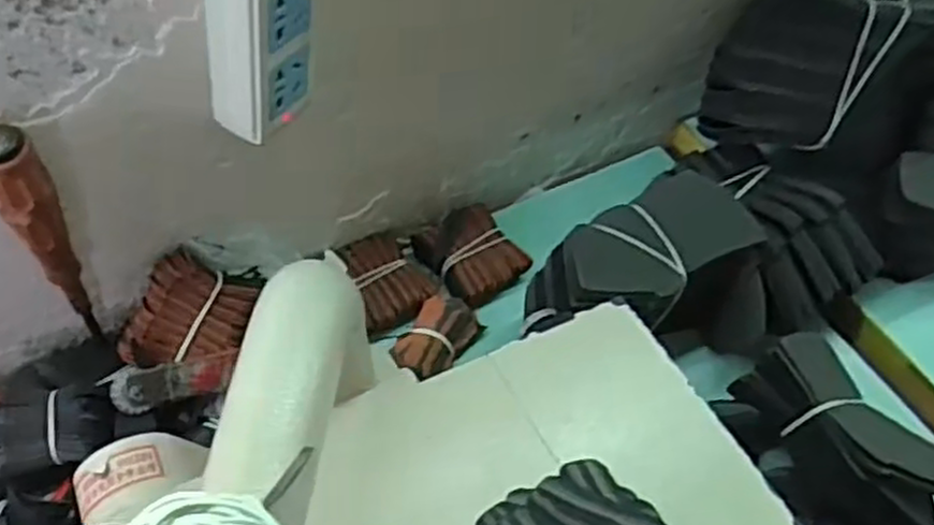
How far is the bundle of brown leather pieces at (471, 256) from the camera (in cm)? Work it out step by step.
Edges: (447, 213), (510, 286)
Real span ≈ 7.6 cm
Apparent span = √((510 - 447)² + (286 - 213)²) = 96 px
Focal length ≈ 800 px
Distance = focal length × real span / apparent span = 800 × 7.6 / 96 = 63.3 cm
